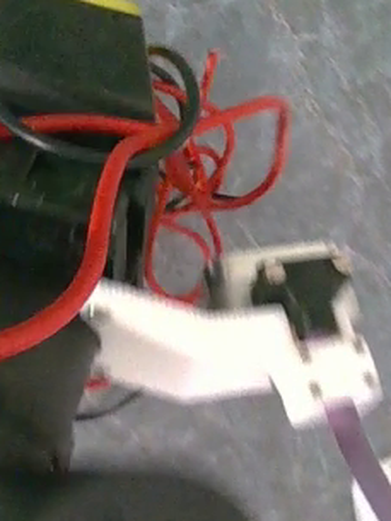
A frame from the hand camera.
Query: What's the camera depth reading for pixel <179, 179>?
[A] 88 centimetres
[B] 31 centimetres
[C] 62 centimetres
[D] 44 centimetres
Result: [B]
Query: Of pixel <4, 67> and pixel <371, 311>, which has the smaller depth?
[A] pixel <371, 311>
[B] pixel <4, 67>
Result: [B]
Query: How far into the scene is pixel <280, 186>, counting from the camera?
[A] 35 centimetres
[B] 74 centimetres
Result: [A]
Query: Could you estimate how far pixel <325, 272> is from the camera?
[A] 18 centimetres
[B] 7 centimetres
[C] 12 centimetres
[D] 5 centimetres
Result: [A]
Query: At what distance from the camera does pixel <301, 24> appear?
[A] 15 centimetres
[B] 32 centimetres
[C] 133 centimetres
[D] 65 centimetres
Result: [B]
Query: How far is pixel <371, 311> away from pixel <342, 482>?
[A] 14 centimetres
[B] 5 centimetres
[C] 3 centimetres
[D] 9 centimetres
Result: [A]
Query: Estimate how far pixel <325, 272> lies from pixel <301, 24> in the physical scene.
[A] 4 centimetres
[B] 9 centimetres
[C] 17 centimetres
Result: [C]
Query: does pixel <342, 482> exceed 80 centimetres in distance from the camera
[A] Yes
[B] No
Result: [B]
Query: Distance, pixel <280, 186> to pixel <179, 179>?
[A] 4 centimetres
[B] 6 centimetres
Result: [B]
